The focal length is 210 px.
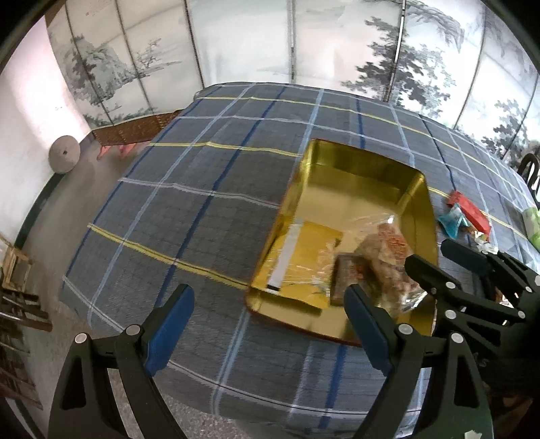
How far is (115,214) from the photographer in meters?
0.28

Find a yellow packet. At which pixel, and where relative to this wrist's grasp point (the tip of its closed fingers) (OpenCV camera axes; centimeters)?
(303, 256), offset (3.4, -0.9, 7.3)

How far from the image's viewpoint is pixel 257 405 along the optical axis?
0.14 m

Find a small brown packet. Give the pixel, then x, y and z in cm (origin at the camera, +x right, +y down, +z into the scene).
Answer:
(347, 274), at (7.6, 4.3, 18.9)

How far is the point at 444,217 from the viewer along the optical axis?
23.2 centimetres

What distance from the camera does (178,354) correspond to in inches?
6.70

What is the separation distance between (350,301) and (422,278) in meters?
0.07

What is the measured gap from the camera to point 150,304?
0.665ft

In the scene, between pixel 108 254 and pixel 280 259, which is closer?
pixel 280 259

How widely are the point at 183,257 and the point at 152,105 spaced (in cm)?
142.9

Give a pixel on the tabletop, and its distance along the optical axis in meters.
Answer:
(209, 202), 0.275 meters

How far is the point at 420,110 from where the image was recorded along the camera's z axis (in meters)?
0.73

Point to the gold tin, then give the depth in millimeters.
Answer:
[358, 175], 285 millimeters

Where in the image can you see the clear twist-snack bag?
(388, 256)

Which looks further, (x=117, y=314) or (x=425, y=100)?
(x=425, y=100)

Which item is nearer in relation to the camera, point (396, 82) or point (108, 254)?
point (108, 254)

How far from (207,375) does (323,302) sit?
0.13 meters

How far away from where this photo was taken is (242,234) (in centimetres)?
24.5

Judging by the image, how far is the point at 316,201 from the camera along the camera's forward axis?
267mm

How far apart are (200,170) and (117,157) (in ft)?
6.02

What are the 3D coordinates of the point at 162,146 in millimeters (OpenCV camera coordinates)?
(-223, -174, 367)

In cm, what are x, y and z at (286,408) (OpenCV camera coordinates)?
(1.5, 16.4, 13.9)
